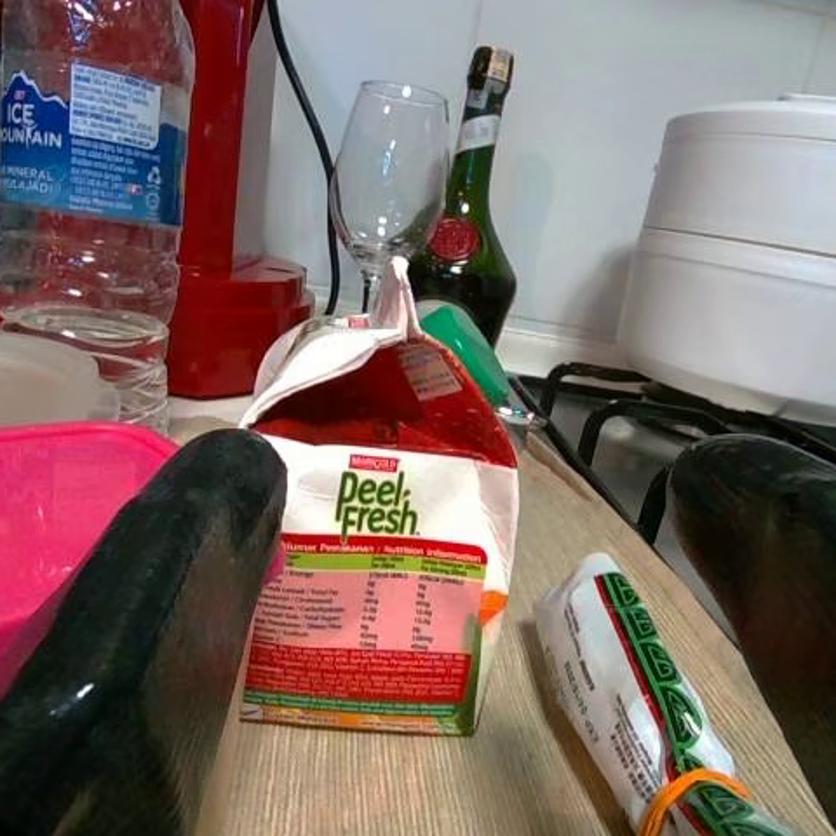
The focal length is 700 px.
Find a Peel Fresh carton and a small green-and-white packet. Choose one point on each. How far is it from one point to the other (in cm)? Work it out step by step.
Peel Fresh carton: at (392, 542), depth ~ 15.2 cm
Small green-and-white packet: at (626, 688), depth ~ 15.1 cm
Difference in the image plane ~ 6.0 cm
Depth difference = 15.2 - 15.1 = 0.1 cm
Straight-line distance = sqrt(difference in the image plane**2 + depth difference**2) = sqrt(6.0**2 + 0.1**2) = 6.0 cm
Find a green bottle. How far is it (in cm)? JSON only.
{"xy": [469, 229], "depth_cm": 48.9}
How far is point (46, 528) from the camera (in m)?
0.123
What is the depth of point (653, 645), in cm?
15.9
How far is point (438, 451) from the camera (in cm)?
15.3
